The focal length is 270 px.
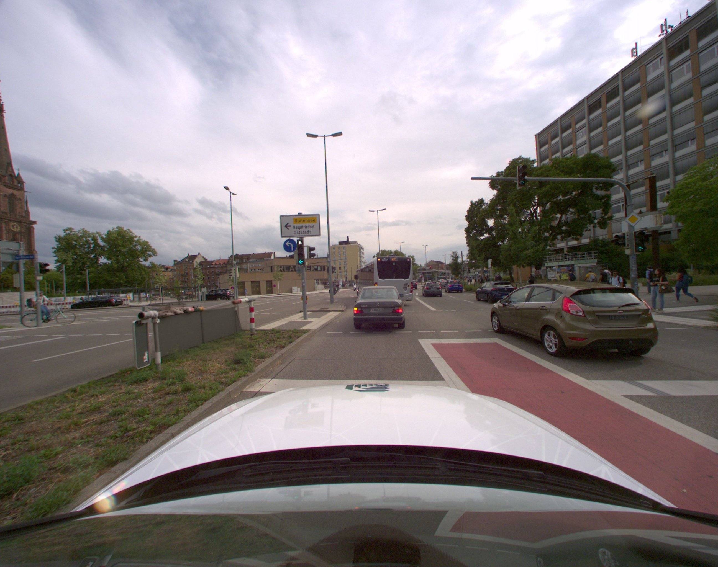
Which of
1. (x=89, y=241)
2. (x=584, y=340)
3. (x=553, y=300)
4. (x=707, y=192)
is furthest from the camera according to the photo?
(x=89, y=241)

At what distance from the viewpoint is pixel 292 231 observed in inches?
454

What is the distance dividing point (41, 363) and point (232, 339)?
3.68m

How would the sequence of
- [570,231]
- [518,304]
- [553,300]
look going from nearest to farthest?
[553,300] → [518,304] → [570,231]

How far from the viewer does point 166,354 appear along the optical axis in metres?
4.74

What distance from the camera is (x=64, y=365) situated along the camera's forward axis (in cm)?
558

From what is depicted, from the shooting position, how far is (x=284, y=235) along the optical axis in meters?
11.5

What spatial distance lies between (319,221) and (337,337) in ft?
19.2

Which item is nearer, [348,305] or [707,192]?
[707,192]

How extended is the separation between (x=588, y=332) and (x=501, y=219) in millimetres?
43191

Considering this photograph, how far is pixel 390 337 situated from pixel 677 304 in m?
12.9

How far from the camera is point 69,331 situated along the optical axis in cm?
1085

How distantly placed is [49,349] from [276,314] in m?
8.32

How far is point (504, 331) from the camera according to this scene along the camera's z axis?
23.9ft

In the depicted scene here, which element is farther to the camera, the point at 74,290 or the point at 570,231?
the point at 74,290

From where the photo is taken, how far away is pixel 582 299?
473cm

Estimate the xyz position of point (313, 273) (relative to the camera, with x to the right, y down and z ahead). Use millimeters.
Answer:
(-11734, -1826, 63020)

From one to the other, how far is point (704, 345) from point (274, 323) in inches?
466

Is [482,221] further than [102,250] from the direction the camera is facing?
No

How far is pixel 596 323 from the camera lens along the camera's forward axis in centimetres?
456

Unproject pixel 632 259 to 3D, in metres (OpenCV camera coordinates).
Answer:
(29.79, -2.50, 29.83)

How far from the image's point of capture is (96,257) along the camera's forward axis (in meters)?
74.9

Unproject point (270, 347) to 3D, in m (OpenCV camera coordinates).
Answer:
(-2.20, 1.52, 6.34)
